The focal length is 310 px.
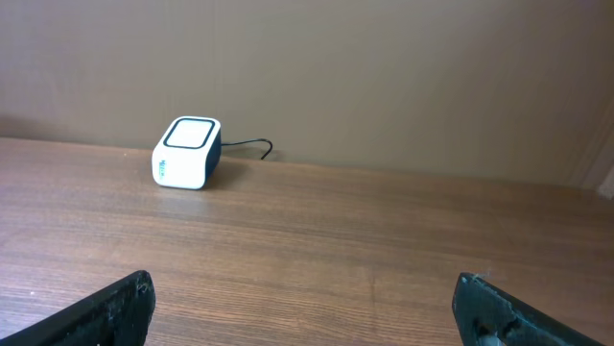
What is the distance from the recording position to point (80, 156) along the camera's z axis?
0.599m

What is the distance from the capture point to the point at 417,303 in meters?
0.326

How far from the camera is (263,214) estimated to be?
0.457 metres

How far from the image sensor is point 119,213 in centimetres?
43.8

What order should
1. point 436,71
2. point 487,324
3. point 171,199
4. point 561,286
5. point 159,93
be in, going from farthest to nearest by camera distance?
point 159,93
point 436,71
point 171,199
point 561,286
point 487,324

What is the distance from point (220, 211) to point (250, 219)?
5.0cm

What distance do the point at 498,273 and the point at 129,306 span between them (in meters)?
0.417

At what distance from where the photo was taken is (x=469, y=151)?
23.64 inches

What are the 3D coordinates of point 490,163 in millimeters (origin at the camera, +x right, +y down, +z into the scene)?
(366, -16, 607)

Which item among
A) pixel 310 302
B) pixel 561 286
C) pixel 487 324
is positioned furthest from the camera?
pixel 561 286

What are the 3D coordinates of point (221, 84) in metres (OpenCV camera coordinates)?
(-0.158, -0.167, 0.592)

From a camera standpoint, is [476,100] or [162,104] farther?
[162,104]

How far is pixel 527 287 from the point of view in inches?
14.04

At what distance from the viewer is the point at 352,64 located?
21.79 inches

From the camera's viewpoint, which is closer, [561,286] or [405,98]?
[561,286]

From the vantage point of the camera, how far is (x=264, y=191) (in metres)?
0.519

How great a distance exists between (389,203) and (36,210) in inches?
20.42

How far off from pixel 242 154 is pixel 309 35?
268 mm

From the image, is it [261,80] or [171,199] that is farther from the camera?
[261,80]

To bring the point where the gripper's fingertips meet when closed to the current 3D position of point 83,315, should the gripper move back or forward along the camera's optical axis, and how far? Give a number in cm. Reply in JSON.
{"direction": "back", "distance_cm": 2.9}

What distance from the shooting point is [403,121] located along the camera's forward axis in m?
0.588

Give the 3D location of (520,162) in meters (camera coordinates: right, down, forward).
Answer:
(0.420, -0.018, 0.599)

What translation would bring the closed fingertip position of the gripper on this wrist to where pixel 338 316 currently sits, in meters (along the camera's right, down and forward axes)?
(0.034, 0.107, 0.210)

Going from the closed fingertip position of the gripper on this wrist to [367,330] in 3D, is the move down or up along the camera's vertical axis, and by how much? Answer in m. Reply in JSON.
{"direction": "down", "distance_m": 0.115}

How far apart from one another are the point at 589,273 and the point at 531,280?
8.7 cm

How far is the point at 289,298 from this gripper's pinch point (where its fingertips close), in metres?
0.247

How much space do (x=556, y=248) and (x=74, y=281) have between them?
1.969 feet
